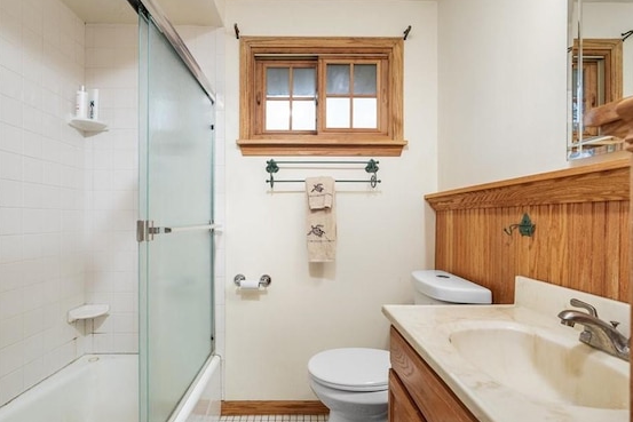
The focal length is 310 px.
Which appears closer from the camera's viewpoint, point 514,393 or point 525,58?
point 514,393

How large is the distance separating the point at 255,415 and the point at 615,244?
177 centimetres

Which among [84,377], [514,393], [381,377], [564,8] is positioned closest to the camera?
[514,393]

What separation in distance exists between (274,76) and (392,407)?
1745 mm

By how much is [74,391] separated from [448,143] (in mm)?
2300

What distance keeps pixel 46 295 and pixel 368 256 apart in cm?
167

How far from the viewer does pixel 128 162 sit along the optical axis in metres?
1.74

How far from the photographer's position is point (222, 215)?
1745 mm

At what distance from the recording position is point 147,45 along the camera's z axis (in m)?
1.00

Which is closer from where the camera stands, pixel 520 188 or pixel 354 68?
pixel 520 188

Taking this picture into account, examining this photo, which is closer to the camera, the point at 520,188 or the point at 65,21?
the point at 520,188

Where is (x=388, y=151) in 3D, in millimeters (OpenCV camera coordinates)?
(404, -337, 1810)

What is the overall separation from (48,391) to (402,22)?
2.61 meters

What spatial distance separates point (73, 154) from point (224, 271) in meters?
1.04

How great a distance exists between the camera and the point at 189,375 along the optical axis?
1.37 m

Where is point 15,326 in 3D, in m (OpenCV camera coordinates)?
(-1.33, 0.51, 1.30)

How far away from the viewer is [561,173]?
0.93 meters

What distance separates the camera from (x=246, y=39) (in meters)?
1.76

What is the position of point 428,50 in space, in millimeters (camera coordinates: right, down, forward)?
(637, -918, 1849)

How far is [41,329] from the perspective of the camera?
1.43 m

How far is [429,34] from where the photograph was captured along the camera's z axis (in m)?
1.85

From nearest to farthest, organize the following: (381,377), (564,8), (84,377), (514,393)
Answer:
(514,393) → (564,8) → (381,377) → (84,377)

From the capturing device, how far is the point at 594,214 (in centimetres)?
88
